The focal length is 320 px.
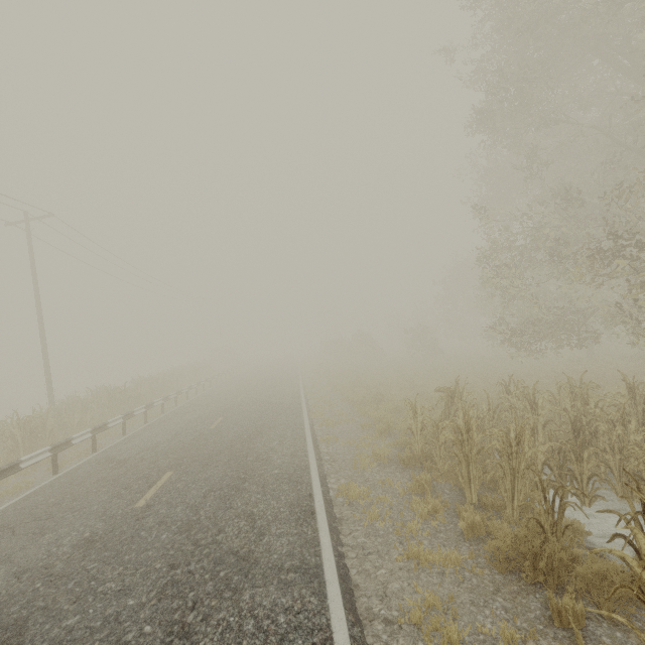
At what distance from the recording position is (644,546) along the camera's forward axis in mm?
2572

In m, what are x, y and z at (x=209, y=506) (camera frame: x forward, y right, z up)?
(6.28, -2.21, -3.58)

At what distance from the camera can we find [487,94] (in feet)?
39.9

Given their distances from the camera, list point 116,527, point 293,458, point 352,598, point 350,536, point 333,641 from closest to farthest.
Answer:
point 333,641
point 352,598
point 350,536
point 116,527
point 293,458

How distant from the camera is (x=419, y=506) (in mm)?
5969

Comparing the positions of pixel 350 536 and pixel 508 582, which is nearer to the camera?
pixel 508 582

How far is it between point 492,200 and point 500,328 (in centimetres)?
1384

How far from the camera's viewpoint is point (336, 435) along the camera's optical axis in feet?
35.3

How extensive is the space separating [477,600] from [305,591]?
206 cm

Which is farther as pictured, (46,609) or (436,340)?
(436,340)

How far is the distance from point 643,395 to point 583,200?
734cm

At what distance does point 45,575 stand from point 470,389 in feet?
47.3

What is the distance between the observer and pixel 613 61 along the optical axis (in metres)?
12.5

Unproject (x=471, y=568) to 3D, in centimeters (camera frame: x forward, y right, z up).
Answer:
(435, 201, -332)

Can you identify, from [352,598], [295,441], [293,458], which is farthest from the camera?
[295,441]

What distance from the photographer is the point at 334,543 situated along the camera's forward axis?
4977 millimetres

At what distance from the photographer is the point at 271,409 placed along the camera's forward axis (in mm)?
14867

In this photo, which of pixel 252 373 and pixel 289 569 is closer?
pixel 289 569

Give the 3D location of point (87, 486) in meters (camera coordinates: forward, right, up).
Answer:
(7.99, -5.83, -4.06)

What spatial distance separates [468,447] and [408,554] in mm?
2205

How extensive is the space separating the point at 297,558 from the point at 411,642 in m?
1.78

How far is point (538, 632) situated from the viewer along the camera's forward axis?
11.1 ft

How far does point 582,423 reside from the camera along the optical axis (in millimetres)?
6816
